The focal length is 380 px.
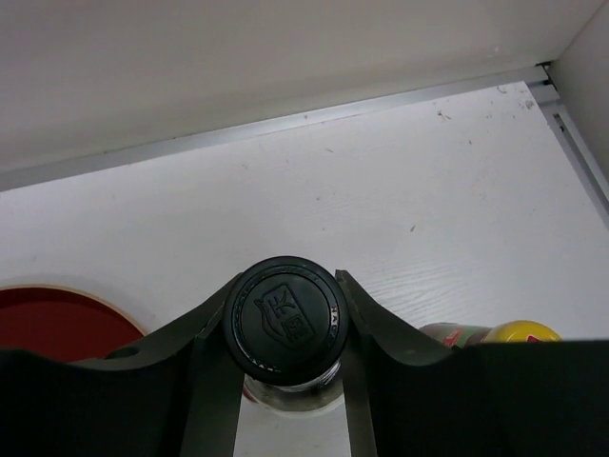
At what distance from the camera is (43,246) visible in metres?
0.356

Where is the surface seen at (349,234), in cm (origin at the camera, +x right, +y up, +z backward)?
(4.2, -0.3, -36.2)

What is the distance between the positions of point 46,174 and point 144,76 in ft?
0.528

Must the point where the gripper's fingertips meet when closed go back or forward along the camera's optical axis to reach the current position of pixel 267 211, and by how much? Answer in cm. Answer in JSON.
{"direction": "forward", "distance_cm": 22.0}

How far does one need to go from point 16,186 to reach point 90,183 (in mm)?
79

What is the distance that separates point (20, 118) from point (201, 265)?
0.700 ft

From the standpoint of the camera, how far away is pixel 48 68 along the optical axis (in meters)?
0.297

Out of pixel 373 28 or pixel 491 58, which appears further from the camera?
pixel 491 58

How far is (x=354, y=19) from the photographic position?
1.060ft

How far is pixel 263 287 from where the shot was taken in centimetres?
10.1

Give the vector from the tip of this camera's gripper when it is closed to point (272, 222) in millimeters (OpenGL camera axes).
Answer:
(-28, 29, -216)

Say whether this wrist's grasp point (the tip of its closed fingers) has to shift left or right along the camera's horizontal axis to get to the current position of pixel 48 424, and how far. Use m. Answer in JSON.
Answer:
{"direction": "left", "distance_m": 0.021}

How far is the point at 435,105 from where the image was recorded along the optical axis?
41.6 centimetres

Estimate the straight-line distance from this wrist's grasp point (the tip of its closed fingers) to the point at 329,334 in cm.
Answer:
5.5

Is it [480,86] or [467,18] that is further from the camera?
[480,86]

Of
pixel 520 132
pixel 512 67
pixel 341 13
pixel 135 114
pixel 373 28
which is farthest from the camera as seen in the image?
pixel 512 67

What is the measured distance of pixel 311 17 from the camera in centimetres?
31.1

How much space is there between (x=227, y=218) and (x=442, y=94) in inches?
10.87

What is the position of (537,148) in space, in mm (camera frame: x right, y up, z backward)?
(248, 90, -398)

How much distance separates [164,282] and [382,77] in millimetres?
308

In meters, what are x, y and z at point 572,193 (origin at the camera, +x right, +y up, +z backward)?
(0.274, 0.039, -0.380)

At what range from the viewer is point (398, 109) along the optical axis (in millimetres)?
414

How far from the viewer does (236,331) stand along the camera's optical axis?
0.096m

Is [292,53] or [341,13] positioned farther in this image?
[292,53]

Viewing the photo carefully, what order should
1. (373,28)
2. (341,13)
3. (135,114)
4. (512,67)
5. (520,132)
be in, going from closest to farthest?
(341,13)
(373,28)
(135,114)
(520,132)
(512,67)

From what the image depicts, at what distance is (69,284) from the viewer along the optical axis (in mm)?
344

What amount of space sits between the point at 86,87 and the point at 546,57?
1.627ft
